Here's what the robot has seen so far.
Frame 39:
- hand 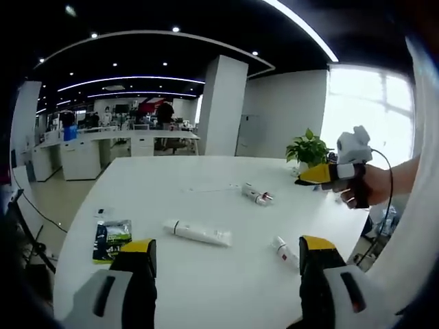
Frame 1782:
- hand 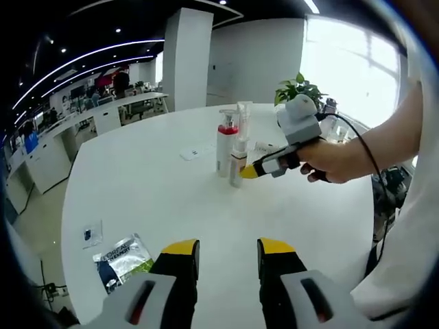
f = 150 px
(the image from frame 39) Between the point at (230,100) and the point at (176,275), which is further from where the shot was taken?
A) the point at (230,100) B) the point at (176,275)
A
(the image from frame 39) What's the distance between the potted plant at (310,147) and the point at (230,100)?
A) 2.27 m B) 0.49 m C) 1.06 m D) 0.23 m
A
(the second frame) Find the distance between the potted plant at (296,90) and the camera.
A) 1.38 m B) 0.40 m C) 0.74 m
C
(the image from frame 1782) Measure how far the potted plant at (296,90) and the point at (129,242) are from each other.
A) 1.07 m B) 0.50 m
A
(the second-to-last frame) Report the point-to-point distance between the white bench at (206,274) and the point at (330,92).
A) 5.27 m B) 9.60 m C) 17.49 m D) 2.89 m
D
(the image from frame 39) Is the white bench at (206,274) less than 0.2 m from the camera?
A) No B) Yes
A
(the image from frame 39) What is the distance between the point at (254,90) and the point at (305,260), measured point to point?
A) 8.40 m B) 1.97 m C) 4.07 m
C
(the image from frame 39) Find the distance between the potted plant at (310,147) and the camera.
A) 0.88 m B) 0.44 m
A
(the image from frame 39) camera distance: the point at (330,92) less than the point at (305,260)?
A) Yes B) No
B
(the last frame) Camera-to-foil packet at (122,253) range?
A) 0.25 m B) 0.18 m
B
